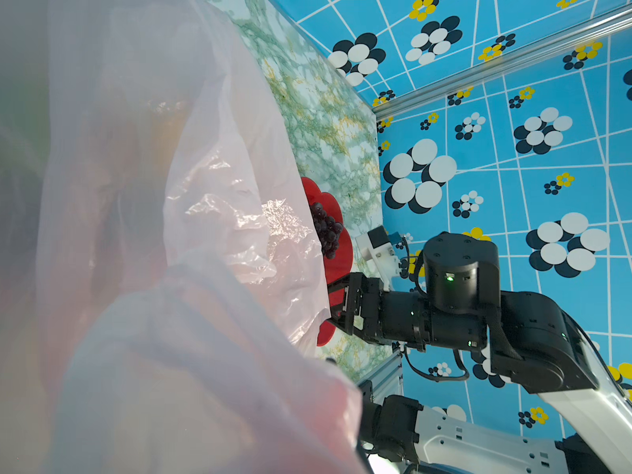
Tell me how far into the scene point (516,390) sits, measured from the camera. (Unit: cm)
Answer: 68.3 cm
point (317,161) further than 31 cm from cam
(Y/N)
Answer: Y
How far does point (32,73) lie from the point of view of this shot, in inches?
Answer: 8.4 in
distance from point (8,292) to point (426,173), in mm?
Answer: 892 mm
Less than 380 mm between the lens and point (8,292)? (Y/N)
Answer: Y
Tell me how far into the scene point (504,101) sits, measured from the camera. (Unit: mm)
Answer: 722 mm
